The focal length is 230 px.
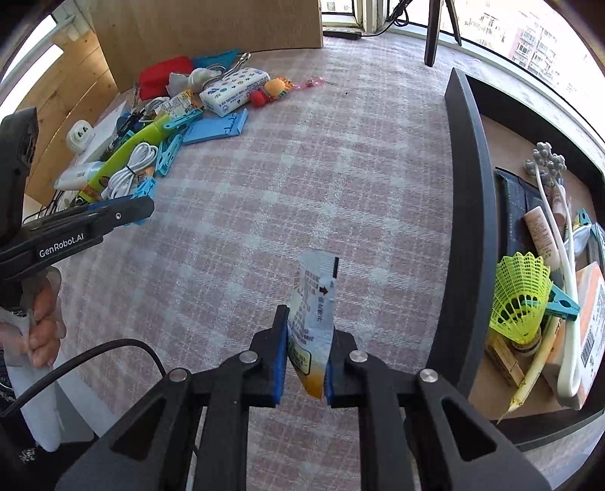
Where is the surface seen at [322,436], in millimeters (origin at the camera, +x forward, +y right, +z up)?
(123, 13, -127)

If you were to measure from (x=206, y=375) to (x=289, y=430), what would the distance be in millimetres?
101

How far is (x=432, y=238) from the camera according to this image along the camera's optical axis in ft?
0.51

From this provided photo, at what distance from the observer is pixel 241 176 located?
7.62 inches

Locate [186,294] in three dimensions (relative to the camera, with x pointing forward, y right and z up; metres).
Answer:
(0.167, -0.093, -0.035)

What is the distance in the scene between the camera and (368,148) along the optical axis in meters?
0.18

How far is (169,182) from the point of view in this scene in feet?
0.68

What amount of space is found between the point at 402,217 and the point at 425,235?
2.2cm

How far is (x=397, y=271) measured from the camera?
0.496 ft

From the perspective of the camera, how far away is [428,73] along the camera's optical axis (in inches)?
8.56

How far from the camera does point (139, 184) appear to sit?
211 mm

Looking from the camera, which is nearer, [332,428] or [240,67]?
[332,428]

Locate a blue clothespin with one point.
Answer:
(563, 302)

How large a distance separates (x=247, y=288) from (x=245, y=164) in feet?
0.37

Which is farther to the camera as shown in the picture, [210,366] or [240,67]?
[240,67]

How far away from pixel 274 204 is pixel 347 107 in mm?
135

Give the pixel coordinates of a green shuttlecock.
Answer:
(520,298)

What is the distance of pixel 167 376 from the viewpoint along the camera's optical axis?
61 mm

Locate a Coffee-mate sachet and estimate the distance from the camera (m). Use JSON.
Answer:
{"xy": [313, 313], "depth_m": 0.079}

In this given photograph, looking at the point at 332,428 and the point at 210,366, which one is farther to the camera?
the point at 210,366

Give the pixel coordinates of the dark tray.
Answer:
(469, 226)
